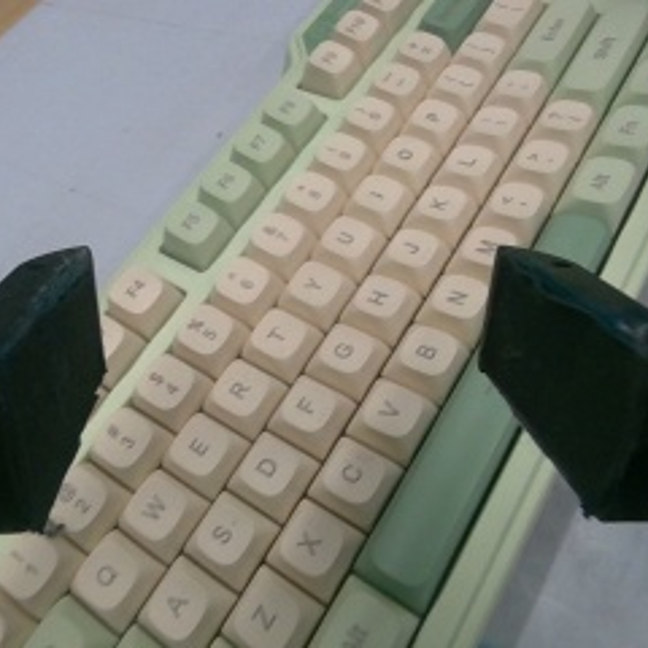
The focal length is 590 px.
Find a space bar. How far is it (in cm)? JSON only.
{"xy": [422, 525], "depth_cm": 13.3}
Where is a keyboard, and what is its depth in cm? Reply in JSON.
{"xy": [298, 498], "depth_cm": 14.6}
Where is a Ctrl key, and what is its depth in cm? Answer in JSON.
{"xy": [368, 619], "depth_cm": 12.5}
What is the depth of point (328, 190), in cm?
18.6
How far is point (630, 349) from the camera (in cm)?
7.5
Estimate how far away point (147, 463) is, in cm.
15.5
